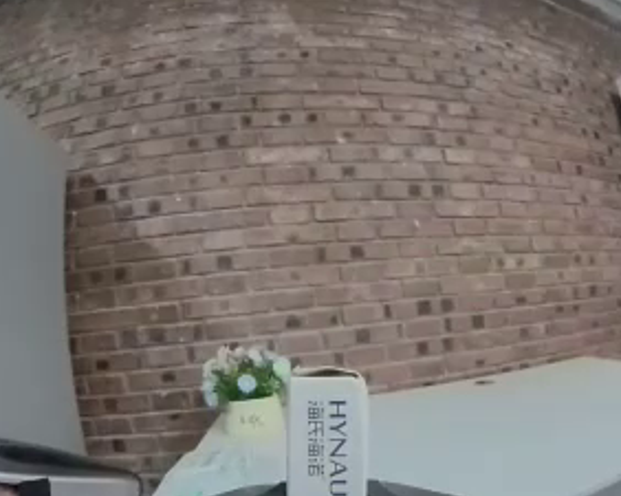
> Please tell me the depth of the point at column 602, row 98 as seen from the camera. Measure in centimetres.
roughly 117.3 cm
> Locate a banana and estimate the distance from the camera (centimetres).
This image doesn't seem to have a banana in it.
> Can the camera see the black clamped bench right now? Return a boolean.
false
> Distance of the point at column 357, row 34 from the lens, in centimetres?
roughly 107.4 cm
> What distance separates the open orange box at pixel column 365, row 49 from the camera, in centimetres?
I'd need a view that shows the open orange box, and this one doesn't.
